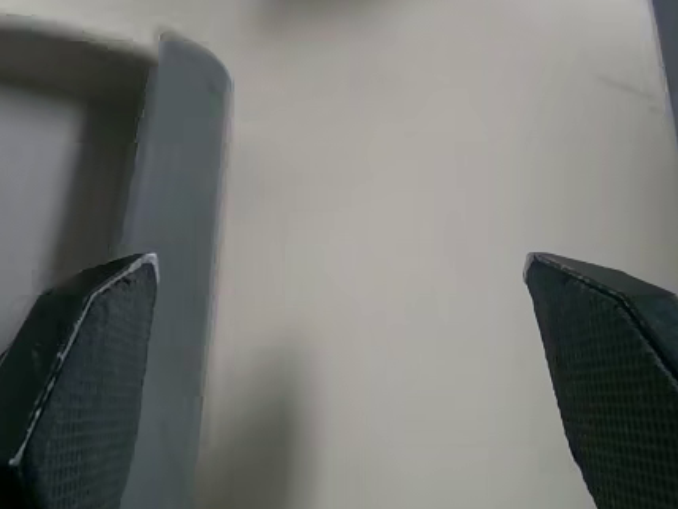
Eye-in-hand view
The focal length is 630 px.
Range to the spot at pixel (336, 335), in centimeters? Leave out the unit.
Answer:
14.3
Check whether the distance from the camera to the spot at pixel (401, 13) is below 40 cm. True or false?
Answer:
True
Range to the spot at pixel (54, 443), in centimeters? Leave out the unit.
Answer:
6.1
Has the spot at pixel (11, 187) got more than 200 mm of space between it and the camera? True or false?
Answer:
False
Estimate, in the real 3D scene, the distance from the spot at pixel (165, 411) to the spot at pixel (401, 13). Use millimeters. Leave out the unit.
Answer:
145
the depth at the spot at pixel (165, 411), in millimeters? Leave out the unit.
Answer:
96
